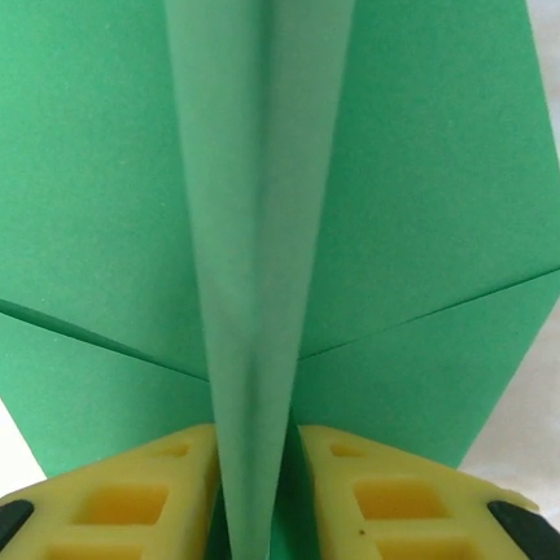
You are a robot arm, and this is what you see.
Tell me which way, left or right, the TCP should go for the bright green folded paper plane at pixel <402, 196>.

Right.

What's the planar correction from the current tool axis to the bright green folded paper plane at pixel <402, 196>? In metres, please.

Right: 0.022 metres, up: 0.046 metres.

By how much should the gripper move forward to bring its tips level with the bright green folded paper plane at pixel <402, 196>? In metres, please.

0.006 metres.

